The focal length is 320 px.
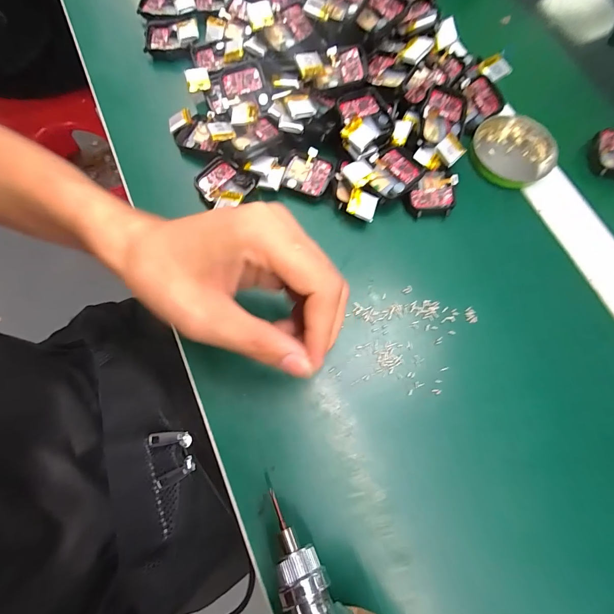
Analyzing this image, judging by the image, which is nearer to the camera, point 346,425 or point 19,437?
point 346,425

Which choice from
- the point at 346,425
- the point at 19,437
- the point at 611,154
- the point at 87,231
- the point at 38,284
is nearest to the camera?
the point at 87,231

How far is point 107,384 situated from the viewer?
0.328 m

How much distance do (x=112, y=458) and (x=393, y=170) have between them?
1.209 ft

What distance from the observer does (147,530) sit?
0.916 feet

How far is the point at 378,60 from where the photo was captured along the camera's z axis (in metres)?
0.266

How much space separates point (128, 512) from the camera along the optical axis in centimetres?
29.1

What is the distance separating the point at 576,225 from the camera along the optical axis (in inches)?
10.38

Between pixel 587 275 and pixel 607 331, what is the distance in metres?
0.044

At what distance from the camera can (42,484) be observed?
26.5 cm

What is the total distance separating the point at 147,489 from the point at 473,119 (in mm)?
441

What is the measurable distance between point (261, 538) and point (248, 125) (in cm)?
29.9

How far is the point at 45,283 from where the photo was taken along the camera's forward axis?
665mm

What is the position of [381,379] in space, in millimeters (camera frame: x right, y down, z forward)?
(51, 51, 224)

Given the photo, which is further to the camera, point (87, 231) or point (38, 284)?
point (38, 284)

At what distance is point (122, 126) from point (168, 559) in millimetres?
398

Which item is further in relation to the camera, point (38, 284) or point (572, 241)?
point (38, 284)

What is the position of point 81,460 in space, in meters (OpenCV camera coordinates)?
(-0.220, 0.150, 0.305)

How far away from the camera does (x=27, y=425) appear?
0.267m

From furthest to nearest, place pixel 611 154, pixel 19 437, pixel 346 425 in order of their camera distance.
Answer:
pixel 611 154, pixel 19 437, pixel 346 425

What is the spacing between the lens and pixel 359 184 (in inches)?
9.68

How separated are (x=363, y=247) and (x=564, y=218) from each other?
0.163 m

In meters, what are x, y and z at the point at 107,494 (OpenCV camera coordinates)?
(-0.197, 0.185, 0.307)
